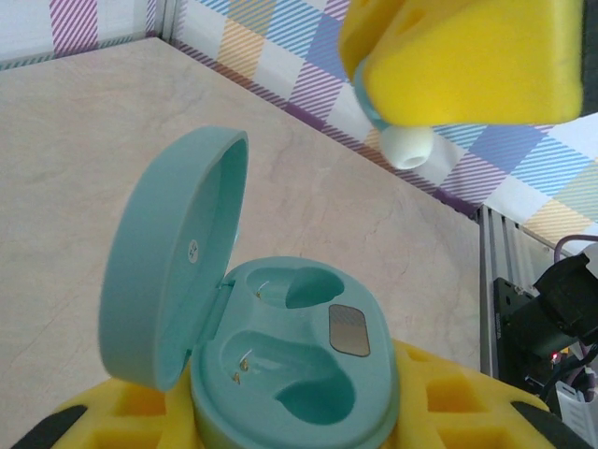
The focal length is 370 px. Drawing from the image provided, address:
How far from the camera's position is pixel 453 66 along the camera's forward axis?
6.6 centimetres

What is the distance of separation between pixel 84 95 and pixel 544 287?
633mm

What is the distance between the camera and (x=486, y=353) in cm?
44.2

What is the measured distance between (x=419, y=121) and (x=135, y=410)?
3.13 inches

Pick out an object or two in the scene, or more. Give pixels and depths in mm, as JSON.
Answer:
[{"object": "open charging case", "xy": [299, 374], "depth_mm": 70}, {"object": "lid", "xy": [168, 271], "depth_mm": 45}]

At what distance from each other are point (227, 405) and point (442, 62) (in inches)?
2.74

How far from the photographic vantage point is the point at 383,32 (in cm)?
8.1

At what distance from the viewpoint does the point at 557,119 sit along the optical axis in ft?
0.227

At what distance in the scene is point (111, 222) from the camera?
0.376 meters

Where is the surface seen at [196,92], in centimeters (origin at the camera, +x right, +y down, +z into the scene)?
(-16.5, -22.7, 62.1)

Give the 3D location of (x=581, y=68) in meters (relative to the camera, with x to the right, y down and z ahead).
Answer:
(0.049, -0.027, 0.062)

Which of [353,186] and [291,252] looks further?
[353,186]

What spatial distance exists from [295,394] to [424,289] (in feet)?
1.478

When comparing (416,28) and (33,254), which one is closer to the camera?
(416,28)

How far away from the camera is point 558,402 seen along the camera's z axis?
421 millimetres

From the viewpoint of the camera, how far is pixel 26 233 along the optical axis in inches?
13.10

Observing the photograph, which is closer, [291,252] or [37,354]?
[37,354]

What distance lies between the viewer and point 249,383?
67mm
